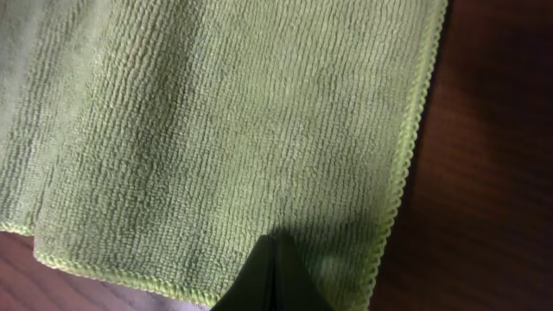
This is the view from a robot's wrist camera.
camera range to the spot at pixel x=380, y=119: 90 mm.
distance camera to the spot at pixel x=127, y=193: 99 mm.
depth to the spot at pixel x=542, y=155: 81 mm.
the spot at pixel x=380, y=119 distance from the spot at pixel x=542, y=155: 46 mm.
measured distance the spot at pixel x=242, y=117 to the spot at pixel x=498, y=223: 86 mm.
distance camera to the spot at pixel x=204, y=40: 102 mm.
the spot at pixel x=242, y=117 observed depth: 99 mm.
